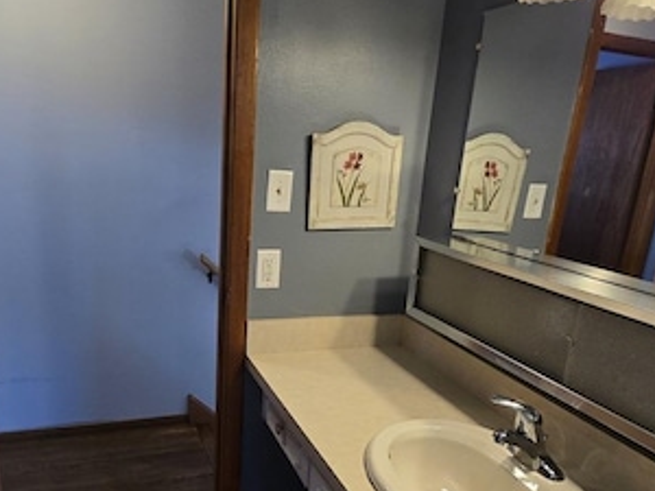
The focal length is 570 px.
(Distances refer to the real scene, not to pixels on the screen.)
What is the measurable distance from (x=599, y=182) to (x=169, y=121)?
70.3 inches

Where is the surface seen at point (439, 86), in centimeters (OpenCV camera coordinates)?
(31, -44, 171)

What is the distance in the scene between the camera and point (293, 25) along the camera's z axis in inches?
60.7

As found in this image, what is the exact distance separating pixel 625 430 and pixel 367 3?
1.22 meters

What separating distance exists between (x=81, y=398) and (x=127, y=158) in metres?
1.11

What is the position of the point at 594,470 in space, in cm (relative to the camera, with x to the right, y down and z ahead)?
(51, 44, 107)

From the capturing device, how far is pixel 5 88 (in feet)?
7.20

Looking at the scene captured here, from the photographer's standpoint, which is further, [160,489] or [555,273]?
[160,489]

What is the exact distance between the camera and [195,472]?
89.9 inches

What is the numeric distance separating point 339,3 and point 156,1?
1.12 m

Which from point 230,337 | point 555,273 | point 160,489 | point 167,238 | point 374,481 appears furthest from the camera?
point 167,238

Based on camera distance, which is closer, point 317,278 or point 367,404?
point 367,404

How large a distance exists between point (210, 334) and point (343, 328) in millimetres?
1148

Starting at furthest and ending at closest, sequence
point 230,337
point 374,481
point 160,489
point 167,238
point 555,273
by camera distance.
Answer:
point 167,238 > point 160,489 > point 230,337 > point 555,273 > point 374,481

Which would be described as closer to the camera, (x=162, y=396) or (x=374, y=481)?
(x=374, y=481)

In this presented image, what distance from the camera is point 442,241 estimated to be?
1.68 m

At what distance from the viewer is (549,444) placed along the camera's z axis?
1179 millimetres

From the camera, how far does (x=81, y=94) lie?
2311 mm

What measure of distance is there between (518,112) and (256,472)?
1310 millimetres

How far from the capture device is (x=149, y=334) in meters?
2.57

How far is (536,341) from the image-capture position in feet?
4.08

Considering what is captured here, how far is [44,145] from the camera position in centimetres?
227

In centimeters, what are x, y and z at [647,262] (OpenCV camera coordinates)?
(60, 4, 111)
